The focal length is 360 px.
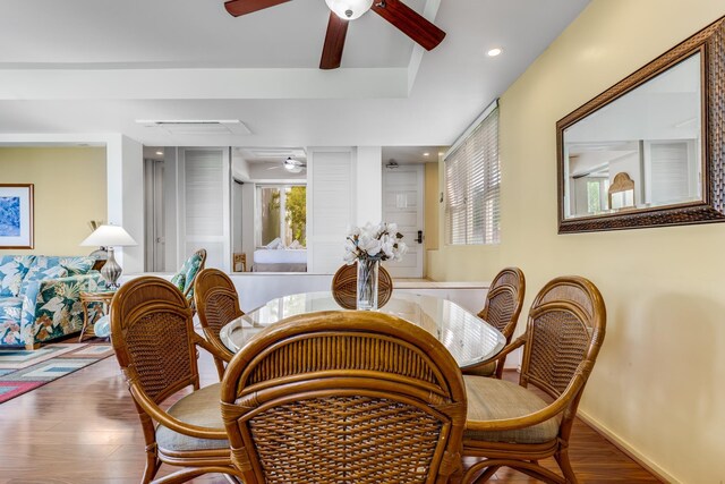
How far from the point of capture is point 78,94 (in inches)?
130

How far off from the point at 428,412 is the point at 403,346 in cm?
12

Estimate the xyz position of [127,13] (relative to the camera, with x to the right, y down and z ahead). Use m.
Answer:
(-1.60, -1.55, 2.45)

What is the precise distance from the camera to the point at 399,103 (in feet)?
11.3

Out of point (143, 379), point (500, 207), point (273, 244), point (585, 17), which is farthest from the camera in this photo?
point (273, 244)

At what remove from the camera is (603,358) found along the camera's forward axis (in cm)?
198

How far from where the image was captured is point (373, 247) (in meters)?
1.68

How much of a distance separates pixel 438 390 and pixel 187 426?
78cm

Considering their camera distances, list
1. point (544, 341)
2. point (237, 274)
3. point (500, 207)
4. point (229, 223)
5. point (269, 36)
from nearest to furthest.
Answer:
point (544, 341) → point (269, 36) → point (500, 207) → point (237, 274) → point (229, 223)

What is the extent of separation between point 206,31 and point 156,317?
2362 millimetres

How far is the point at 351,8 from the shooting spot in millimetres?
1690

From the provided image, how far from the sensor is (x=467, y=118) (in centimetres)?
393

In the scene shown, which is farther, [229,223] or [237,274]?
[229,223]

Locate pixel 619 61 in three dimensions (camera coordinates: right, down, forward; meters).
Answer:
(1.29, -0.90, 1.81)

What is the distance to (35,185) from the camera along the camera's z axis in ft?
16.8

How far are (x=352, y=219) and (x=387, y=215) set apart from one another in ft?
6.31

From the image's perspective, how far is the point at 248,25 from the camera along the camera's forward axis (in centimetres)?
262

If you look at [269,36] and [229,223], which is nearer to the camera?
[269,36]

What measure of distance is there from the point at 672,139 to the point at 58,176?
264 inches

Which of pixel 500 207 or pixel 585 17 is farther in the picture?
pixel 500 207

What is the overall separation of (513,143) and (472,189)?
1.29 metres

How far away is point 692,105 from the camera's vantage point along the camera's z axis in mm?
1368

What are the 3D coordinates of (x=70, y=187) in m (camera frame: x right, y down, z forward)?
(-4.16, -0.78, 5.15)
